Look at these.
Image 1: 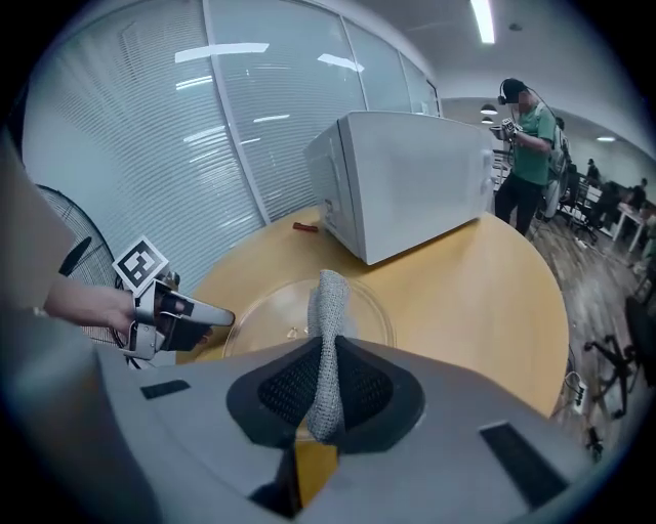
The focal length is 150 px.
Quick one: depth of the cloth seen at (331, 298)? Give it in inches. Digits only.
4.4
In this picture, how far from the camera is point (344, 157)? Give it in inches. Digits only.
7.7
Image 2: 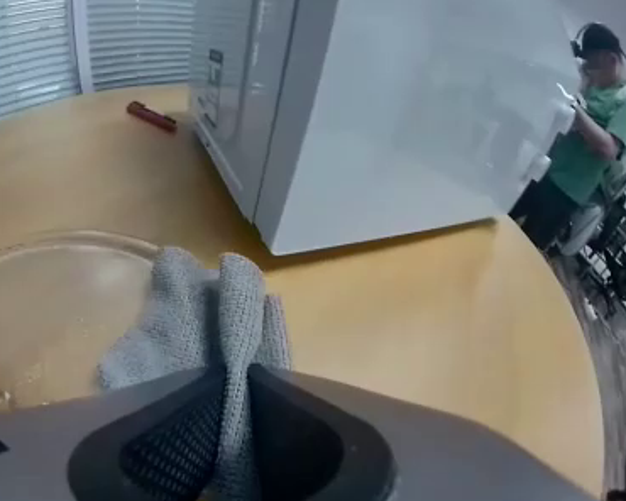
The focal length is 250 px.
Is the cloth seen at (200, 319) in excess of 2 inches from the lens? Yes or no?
Yes
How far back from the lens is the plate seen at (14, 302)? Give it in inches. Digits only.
3.2
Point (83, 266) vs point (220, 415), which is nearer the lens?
point (220, 415)
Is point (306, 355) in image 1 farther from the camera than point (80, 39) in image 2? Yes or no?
No
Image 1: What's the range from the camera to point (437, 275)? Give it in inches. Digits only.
9.5
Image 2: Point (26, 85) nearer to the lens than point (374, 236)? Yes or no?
No
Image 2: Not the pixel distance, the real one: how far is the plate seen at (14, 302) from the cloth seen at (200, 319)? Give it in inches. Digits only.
4.7
